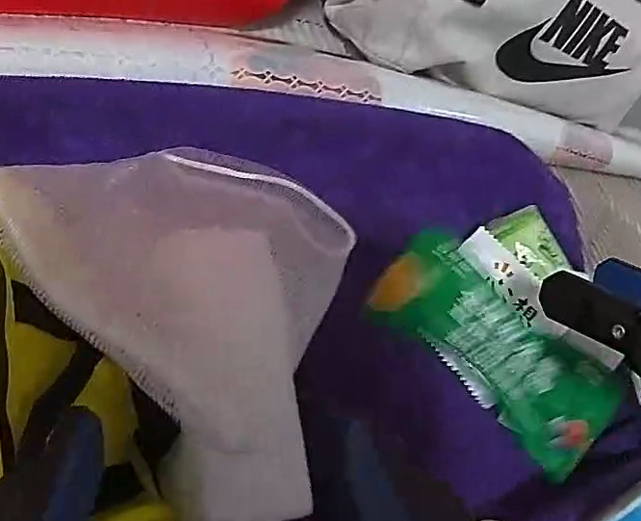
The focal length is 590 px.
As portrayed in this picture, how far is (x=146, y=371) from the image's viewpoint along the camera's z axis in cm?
12.5

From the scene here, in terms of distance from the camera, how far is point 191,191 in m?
0.17

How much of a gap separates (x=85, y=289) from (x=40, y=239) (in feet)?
0.05

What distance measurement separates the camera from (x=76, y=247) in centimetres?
12.7

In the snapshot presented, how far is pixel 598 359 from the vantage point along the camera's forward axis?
0.792ft

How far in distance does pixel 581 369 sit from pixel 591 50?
9.75 inches

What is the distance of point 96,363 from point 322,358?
103 mm

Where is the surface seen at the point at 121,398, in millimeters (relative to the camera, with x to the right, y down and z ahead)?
(-52, 37, 147)

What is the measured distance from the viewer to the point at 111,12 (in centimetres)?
27.2

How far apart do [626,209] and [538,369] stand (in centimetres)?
30.0

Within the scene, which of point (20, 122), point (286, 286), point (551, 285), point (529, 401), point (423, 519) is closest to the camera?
point (423, 519)

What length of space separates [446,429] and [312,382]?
0.07 metres

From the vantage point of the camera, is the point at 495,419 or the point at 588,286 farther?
the point at 495,419

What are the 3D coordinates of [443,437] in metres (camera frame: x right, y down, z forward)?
(0.053, 0.074, 0.239)

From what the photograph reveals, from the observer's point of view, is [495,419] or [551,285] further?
[495,419]

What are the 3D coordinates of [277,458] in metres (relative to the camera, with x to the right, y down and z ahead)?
(-0.010, 0.050, 0.144)

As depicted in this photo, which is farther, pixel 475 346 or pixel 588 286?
pixel 475 346

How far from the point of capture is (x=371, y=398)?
233 mm

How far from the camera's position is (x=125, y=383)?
0.494 feet

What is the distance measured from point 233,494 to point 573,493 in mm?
161

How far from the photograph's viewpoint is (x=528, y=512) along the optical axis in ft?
0.70

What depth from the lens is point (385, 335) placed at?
254 millimetres

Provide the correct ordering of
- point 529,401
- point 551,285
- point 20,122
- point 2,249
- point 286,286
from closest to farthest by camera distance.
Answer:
point 2,249, point 286,286, point 20,122, point 551,285, point 529,401
